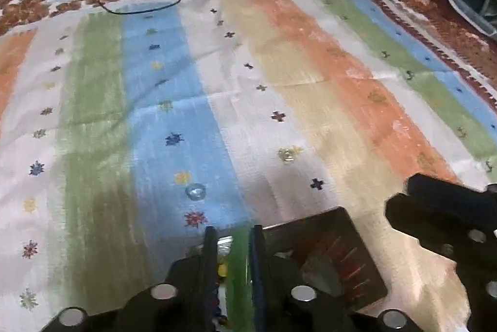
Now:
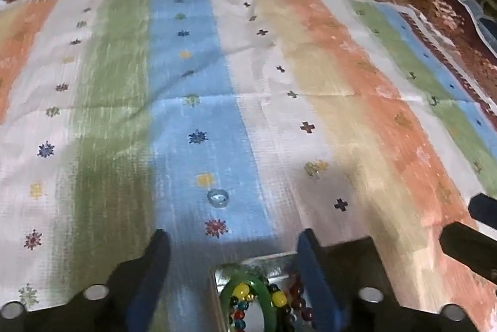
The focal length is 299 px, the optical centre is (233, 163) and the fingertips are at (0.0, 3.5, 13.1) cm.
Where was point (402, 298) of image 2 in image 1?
[390, 266]
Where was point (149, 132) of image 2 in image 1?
[128, 141]
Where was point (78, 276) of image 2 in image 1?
[72, 277]
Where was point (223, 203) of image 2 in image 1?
[201, 196]
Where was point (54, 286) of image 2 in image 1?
[51, 288]
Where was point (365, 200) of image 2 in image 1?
[342, 178]
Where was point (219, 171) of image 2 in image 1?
[195, 168]
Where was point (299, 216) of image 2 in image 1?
[274, 199]
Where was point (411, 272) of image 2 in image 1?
[397, 242]
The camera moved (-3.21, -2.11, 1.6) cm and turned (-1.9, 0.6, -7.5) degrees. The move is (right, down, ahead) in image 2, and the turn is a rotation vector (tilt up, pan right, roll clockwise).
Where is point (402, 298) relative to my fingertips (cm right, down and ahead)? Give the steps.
Same point in image 1: (390, 266)
Lens distortion: too large to triangulate
Estimated depth ≈ 25.8 cm
Right of the camera ≈ 18.1 cm
Down from the camera ≈ 14.3 cm
From the fingertips = (right, down, depth) - fingertips = (18.1, 14.3, 25.8) - (0.0, 3.5, 13.1) = (18.1, 10.8, 12.7) cm
Between the fingers? no
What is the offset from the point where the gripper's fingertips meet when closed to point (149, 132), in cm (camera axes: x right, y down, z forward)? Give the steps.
Same point in image 1: (128, 141)
Lens distortion: too large to triangulate
Estimated depth ≈ 34.5 cm
Right of the camera ≈ -10.0 cm
Down from the camera ≈ -3.7 cm
From the fingertips = (right, down, depth) - fingertips = (-10.0, -3.7, 34.5) - (0.0, 3.5, 13.1) = (-10.0, -7.2, 21.4) cm
Between the fingers? no
